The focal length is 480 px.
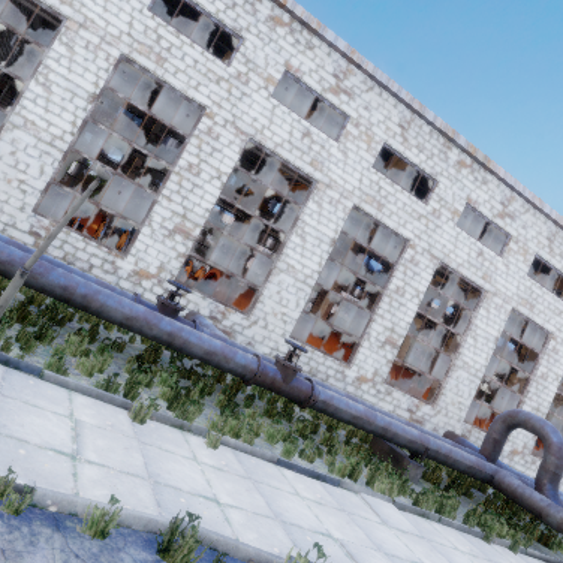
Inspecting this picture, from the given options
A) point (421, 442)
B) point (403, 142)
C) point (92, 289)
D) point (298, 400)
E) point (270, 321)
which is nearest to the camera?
point (92, 289)

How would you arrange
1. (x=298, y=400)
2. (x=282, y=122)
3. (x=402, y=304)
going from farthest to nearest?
(x=402, y=304) > (x=282, y=122) > (x=298, y=400)

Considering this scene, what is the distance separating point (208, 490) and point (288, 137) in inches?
451

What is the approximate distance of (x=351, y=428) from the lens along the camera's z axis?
1523cm

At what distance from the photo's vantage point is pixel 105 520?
4.59m

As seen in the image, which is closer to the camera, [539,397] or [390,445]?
[390,445]

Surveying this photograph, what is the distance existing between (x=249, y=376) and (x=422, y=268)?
32.7ft

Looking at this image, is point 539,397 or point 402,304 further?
point 539,397

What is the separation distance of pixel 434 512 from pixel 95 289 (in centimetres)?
915

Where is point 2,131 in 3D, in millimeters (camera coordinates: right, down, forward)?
(-7381, -3976, 11749)

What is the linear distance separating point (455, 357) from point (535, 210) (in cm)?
702

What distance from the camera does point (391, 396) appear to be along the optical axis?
1901 centimetres

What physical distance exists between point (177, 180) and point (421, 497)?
33.6 ft

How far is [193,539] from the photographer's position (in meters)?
4.82

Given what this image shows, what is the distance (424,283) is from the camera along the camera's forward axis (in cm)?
1881

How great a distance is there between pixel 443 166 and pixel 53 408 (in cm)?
1614

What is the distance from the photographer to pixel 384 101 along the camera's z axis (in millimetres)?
16648

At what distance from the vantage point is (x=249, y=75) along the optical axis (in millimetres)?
14367

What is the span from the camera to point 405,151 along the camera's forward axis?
57.1 ft

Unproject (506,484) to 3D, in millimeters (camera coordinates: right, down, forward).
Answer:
(6304, 5616, 14892)

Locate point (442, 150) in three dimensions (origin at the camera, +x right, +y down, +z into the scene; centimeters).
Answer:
(603, -501, 1812)

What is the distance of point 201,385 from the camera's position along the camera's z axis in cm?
1088

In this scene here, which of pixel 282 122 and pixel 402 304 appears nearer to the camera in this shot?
pixel 282 122
